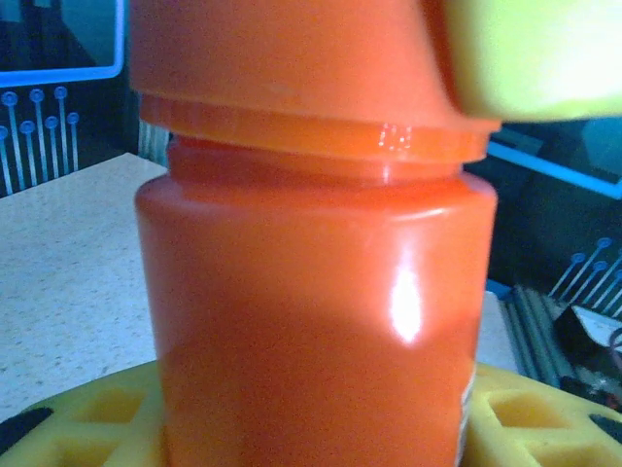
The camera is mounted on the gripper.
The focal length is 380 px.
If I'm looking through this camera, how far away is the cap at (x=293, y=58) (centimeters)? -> 4.0 cm.
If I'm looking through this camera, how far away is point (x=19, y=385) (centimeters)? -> 30.0 cm.
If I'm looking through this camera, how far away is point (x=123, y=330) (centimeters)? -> 37.1 cm.
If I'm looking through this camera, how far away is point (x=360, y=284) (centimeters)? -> 4.6 cm.
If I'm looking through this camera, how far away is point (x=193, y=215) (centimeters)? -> 4.7 cm.
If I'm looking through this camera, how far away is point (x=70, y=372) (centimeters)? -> 32.0 cm.
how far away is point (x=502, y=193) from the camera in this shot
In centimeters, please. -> 61.5 cm.
